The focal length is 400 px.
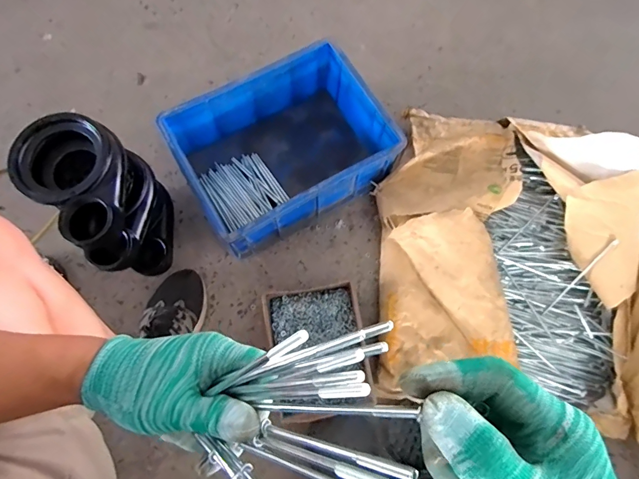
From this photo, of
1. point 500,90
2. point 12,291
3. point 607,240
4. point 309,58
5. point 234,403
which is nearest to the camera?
point 234,403

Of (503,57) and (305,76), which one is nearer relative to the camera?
(305,76)

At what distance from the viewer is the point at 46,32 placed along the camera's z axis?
0.990 metres

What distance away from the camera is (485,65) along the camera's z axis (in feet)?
3.285

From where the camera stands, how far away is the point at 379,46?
1.019 meters

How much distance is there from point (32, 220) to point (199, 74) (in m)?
0.488

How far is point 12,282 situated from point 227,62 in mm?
752

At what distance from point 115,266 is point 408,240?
1.733ft

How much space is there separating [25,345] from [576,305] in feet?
2.789

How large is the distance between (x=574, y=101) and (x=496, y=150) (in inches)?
13.18

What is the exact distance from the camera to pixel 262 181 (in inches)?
34.53

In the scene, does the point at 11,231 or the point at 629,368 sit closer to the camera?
the point at 11,231

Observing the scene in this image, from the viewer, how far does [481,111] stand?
3.148ft

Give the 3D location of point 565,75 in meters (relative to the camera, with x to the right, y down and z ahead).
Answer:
(0.632, -0.419, 1.013)

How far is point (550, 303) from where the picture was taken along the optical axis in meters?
0.761

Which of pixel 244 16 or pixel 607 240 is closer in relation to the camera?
pixel 607 240

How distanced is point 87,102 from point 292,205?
1.892 ft

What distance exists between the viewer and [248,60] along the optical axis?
977 mm

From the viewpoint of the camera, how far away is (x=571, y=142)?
0.730 metres

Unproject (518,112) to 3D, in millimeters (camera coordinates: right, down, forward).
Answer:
(483, -305, 955)

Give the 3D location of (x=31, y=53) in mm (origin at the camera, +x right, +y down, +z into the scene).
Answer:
(-681, -439, 979)

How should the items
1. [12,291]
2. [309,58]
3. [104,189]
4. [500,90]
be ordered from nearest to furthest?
1. [12,291]
2. [104,189]
3. [309,58]
4. [500,90]

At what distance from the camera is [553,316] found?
0.759 meters
